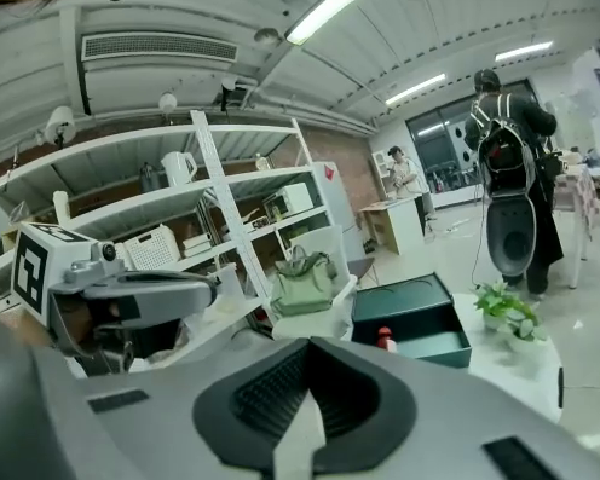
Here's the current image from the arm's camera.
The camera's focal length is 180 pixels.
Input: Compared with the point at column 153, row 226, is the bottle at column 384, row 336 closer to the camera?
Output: yes
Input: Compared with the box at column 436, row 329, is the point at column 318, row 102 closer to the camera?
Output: no
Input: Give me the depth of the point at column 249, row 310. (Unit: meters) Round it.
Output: About 1.12 m.
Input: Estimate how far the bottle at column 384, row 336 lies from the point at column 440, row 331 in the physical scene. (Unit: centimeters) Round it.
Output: Estimated: 14 cm.
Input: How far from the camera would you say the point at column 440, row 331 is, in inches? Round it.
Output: Close to 13 in.
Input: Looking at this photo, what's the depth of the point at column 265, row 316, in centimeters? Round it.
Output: It's roughly 174 cm from the lens.
